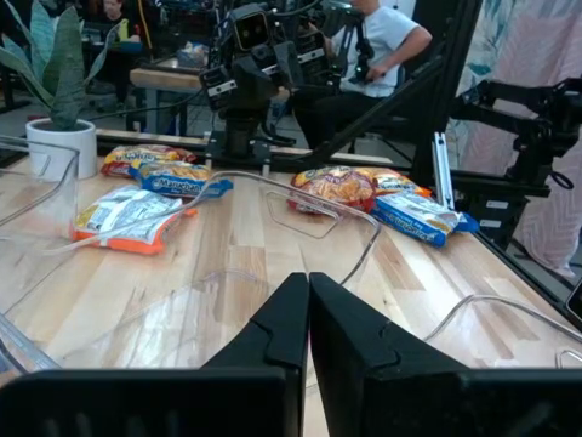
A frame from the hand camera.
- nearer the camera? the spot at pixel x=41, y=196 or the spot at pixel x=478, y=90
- the spot at pixel x=41, y=196
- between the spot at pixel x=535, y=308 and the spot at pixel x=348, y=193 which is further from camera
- the spot at pixel x=348, y=193
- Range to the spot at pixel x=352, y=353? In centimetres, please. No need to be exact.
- ~7 centimetres
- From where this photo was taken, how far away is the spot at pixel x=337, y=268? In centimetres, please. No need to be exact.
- ~47 centimetres
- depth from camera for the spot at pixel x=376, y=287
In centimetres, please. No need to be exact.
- ~45 centimetres
